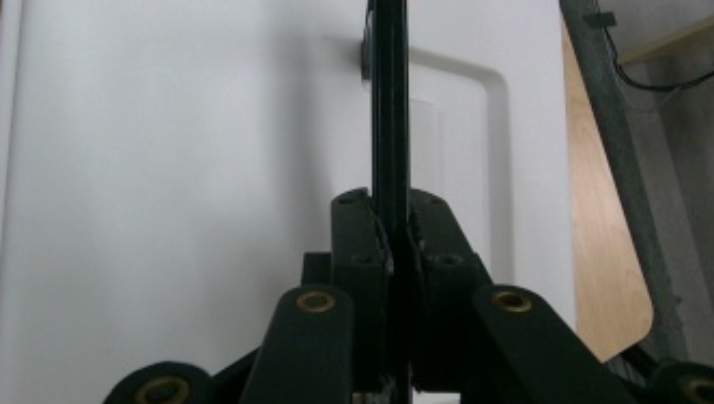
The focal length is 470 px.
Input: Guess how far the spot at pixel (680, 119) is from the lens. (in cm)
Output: about 154.2 cm
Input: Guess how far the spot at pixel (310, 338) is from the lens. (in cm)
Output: about 6.4 cm
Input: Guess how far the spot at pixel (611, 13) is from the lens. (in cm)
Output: about 145.7 cm
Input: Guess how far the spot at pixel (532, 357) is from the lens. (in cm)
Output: about 6.0 cm
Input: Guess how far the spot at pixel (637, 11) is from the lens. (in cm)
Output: about 151.5 cm
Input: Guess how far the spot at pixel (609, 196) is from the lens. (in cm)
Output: about 42.7 cm
